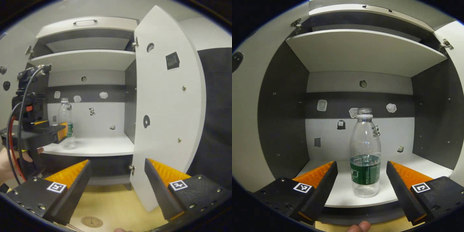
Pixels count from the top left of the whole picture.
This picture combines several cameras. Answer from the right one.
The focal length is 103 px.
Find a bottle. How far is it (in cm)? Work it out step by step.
Position in the image: (365, 155)
Edge pixels: (349, 153), (381, 152)
Apparent size = √((381 − 349)² + (153 − 152)²) = 32 px
Real size ≈ 5.7 cm
Distance = focal length × real size / apparent size = 103 × 5.7 / 32 = 18.3 cm
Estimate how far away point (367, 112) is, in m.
0.19
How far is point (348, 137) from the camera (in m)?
0.41
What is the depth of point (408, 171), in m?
0.10
